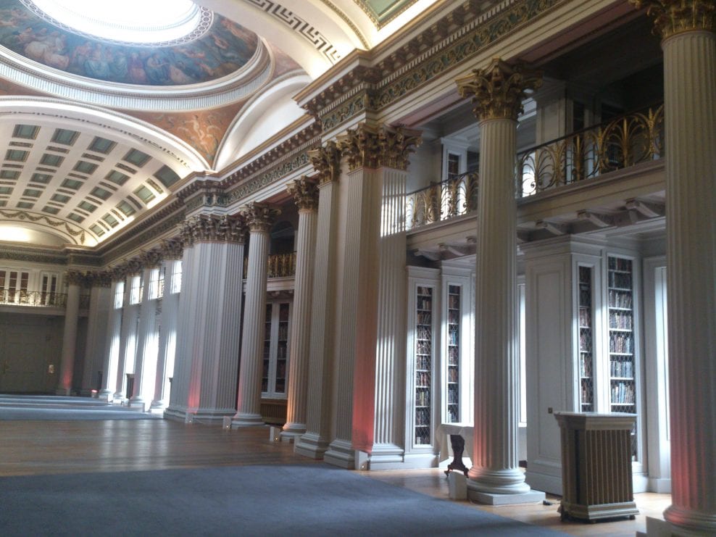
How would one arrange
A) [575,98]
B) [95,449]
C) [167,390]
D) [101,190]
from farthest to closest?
[101,190] > [167,390] > [95,449] > [575,98]

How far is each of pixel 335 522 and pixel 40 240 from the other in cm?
3246

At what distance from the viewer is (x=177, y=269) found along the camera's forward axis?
22.2 m

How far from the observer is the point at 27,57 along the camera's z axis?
1803cm

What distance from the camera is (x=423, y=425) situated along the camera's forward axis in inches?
449

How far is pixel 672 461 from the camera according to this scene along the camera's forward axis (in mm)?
6027

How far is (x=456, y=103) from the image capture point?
10.5 metres

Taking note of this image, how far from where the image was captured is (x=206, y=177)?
747 inches

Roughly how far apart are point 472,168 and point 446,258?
9.55 feet

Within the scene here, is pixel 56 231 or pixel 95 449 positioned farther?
pixel 56 231

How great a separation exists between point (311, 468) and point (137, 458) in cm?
290

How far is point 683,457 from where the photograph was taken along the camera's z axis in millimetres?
5895

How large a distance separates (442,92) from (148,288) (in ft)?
58.5

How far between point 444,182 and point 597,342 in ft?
12.5

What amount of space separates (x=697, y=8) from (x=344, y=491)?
22.1 ft

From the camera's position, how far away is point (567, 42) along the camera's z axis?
8.42m

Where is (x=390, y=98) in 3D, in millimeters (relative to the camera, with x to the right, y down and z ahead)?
(557, -2942, 11523)

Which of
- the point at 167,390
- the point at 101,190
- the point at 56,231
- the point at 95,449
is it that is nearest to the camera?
the point at 95,449

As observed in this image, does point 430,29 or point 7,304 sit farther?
point 7,304

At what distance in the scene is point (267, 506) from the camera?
7.43m

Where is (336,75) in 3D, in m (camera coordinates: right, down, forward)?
(-0.38, -3.47, 12.00)

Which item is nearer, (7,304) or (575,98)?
(575,98)

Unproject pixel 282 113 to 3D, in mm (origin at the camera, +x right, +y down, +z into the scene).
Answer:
(-1930, -3953, 17000)
